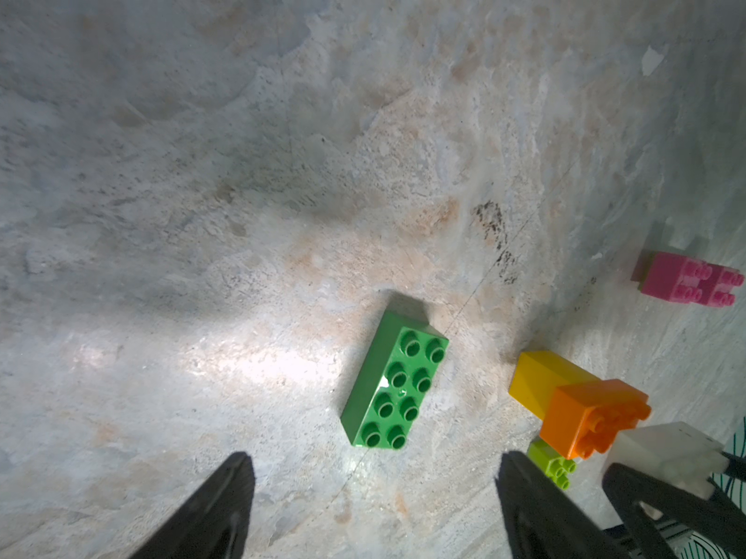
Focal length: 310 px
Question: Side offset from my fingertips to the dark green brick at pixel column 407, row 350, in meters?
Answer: Right 0.015 m.

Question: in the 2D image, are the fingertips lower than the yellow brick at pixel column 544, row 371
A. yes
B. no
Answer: A.

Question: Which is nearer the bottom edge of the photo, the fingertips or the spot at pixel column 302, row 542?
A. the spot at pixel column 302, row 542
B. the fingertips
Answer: A.

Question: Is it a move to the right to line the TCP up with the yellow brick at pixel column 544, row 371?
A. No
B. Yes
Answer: B.

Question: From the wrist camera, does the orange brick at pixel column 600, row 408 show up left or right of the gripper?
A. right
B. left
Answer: A.

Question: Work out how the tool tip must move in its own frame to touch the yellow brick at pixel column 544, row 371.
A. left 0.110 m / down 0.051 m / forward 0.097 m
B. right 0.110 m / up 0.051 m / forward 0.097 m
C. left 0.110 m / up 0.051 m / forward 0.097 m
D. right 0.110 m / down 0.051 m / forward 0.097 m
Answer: D.

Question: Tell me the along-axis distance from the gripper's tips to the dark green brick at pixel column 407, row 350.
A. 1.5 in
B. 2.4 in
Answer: B.

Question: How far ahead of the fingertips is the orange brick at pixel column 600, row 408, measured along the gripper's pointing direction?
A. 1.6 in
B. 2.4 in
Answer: B.

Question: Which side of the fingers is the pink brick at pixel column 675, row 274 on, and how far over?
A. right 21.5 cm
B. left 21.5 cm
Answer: A.

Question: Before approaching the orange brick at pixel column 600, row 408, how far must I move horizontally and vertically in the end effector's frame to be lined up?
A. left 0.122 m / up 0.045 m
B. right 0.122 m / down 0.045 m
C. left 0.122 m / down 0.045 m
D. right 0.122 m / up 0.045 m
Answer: B.

